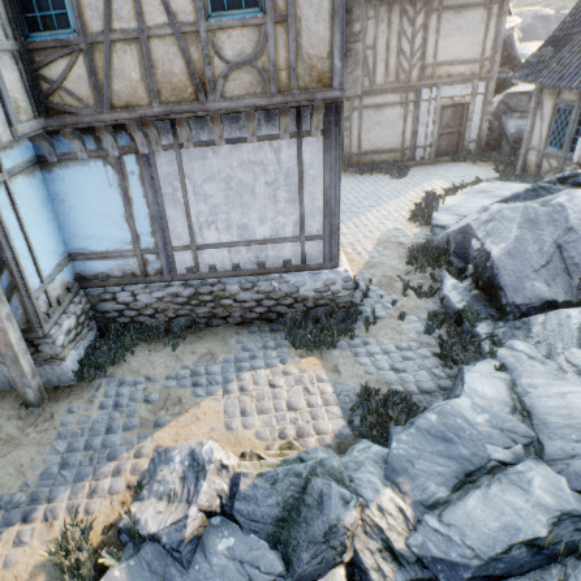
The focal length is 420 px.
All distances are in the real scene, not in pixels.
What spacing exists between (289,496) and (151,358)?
12.6ft

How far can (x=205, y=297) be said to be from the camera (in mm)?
7754

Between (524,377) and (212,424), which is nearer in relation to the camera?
(212,424)

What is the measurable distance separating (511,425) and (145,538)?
4.53 m

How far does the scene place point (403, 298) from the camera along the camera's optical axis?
879 cm

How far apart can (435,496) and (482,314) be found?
155 inches

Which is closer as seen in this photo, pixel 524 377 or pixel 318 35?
pixel 318 35

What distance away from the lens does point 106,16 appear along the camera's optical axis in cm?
505

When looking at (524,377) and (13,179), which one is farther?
(524,377)

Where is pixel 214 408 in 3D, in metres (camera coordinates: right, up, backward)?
(-1.19, -1.78, -6.30)

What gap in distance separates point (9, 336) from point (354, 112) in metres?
14.5

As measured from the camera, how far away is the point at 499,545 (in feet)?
14.3

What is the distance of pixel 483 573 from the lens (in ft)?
14.0

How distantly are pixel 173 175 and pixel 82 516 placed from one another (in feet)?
16.6

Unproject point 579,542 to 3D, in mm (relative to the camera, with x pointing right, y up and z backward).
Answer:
(2800, -2473, -4540)

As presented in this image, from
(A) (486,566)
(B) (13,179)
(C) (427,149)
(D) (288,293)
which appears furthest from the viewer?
(C) (427,149)

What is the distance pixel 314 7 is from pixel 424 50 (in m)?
12.3

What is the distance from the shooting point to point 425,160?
1763cm

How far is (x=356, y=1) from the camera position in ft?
17.7

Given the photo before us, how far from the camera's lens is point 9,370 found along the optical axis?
5927 mm

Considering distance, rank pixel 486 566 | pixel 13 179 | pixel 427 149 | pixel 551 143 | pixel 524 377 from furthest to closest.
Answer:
pixel 427 149, pixel 551 143, pixel 524 377, pixel 13 179, pixel 486 566

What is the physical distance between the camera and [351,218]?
12804 millimetres

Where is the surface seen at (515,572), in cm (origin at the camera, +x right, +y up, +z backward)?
(212, -270, -436)
